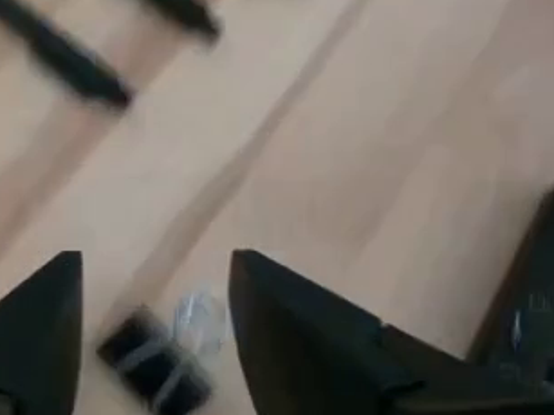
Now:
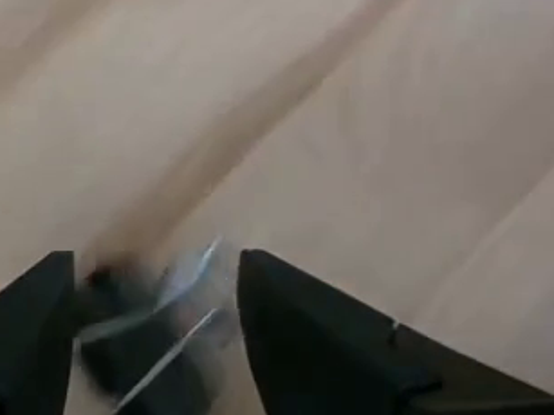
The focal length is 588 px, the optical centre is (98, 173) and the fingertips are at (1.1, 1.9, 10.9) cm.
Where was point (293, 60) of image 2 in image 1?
[220, 169]
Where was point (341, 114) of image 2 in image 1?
[253, 202]
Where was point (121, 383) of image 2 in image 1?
[154, 391]
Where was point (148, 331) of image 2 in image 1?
[164, 354]
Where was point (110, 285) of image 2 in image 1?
[129, 329]
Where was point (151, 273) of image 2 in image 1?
[156, 319]
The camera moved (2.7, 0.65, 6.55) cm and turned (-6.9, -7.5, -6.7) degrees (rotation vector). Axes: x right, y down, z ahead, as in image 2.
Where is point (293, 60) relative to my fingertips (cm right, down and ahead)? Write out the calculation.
Same point in image 1: (220, 169)
Lens distortion: small
Without the rotation = (220, 169) rotated by (6.9, 7.5, 6.7) degrees = (308, 116)
Shift in y = 116 − 60 = 56 px
Pixels from centre = 116 − 173 = -57 px
Depth = (focal length × move down − pixels from centre × move ahead) ÷ shift = (588 × 0.65 − (-57) × 6.55) ÷ 56 = (382.2 − (-373.35)) ÷ 56 = 755.55 ÷ 56 = 13.5 cm
Right of the camera = (x − centre x) × depth ÷ focal length = (293 − 98) × 13.5 ÷ 588 = 4.5 cm
Down from the camera = (y − centre y) × depth ÷ focal length = (60 − 173) × 13.5 ÷ 588 = -2.6 cm
Offset = (right, down, depth) − fingertips = (4.5, -2.6, 13.5) − (1.1, 1.9, 10.9) = (3.4, -4.5, 2.6) cm
Between the fingers? no
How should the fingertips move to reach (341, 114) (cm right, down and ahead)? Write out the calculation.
Same point in image 1: (253, 202)
Lens distortion: small
Without the rotation = (253, 202) rotated by (6.9, 7.5, 6.7) degrees = (338, 154)
Shift in y = 154 − 114 = 40 px
Pixels from centre = 154 − 173 = -19 px
Depth = (focal length × move down − pixels from centre × move ahead) ÷ shift = (588 × 0.65 − (-19) × 6.55) ÷ 40 = (382.2 − (-124.45)) ÷ 40 = 506.65 ÷ 40 = 12.7 cm
Right of the camera = (x − centre x) × depth ÷ focal length = (341 − 98) × 12.7 ÷ 588 = 5.2 cm
Down from the camera = (y − centre y) × depth ÷ focal length = (114 − 173) × 12.7 ÷ 588 = -1.3 cm
Offset = (right, down, depth) − fingertips = (5.2, -1.3, 12.7) − (1.1, 1.9, 10.9) = (4.1, -3.2, 1.8) cm
Between the fingers? no
